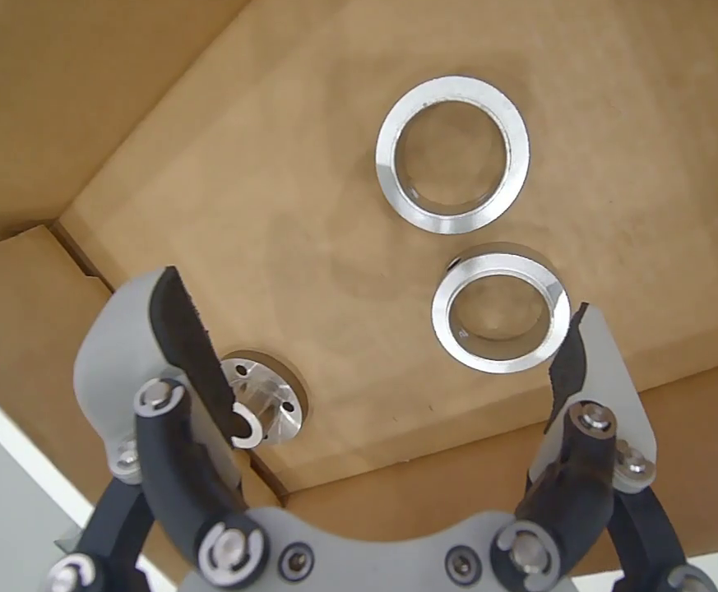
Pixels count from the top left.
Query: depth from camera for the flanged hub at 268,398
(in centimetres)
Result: 20.3
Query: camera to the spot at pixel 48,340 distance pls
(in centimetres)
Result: 18.8
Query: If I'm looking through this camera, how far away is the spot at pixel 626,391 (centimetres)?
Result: 8.9
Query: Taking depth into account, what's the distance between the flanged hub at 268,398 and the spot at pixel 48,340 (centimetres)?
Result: 10.8
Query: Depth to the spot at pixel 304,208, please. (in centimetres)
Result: 16.1
